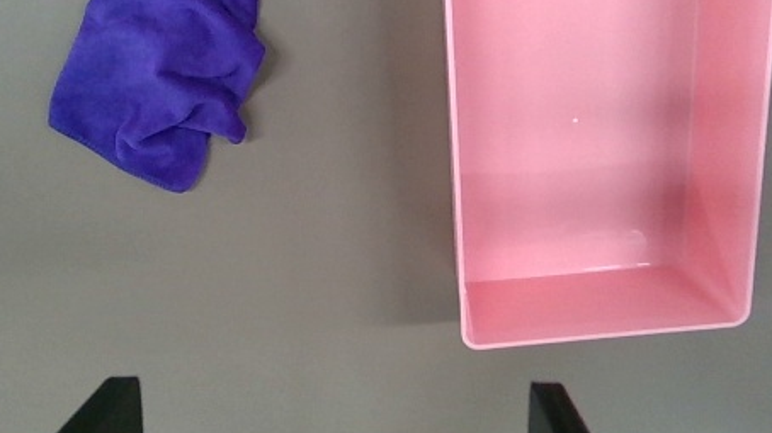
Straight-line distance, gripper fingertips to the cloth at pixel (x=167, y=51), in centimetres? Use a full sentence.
The gap from the gripper tips to the cloth is around 42.8 cm.
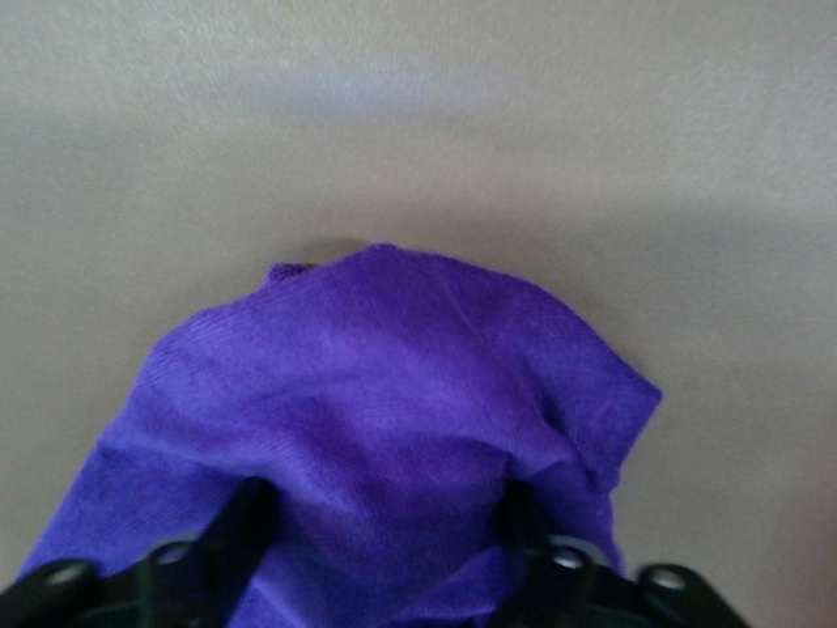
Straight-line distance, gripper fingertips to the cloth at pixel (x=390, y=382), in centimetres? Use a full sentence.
The gap from the gripper tips to the cloth is around 6.5 cm.
